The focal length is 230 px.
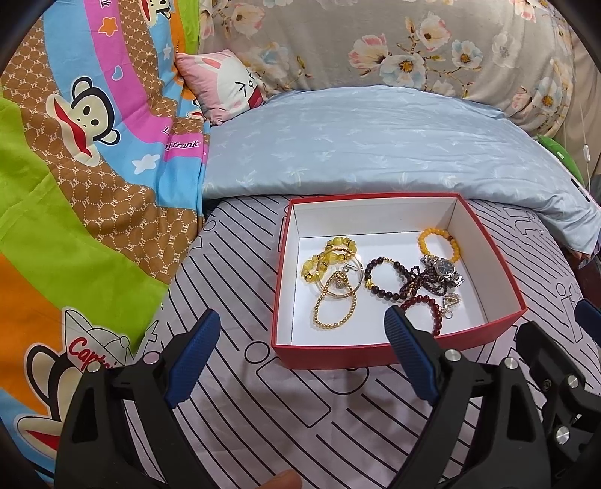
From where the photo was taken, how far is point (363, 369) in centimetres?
18.6

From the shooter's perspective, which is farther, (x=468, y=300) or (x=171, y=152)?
(x=171, y=152)

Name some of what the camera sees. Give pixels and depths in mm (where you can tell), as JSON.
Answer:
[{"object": "red box", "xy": [375, 351], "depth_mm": 149}, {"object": "tangled bracelets", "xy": [386, 278]}]

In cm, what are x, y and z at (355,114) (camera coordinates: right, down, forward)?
(17.0, -39.7, 61.6)

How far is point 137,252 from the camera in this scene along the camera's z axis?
31.8 cm

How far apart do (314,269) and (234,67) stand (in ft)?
2.985

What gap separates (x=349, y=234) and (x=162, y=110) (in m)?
0.608

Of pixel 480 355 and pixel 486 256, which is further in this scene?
pixel 486 256

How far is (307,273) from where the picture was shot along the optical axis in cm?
26.5

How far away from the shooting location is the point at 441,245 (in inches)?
10.77

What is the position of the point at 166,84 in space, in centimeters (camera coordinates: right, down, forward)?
(-42.2, -50.2, 50.5)

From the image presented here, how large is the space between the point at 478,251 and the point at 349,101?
0.765 m

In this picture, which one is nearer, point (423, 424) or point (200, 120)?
point (423, 424)

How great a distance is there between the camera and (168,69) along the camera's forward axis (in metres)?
0.506

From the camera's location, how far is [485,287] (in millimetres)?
199

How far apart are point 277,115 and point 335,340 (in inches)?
28.10

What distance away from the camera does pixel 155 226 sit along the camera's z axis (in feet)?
1.180

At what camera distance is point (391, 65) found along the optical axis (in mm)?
743
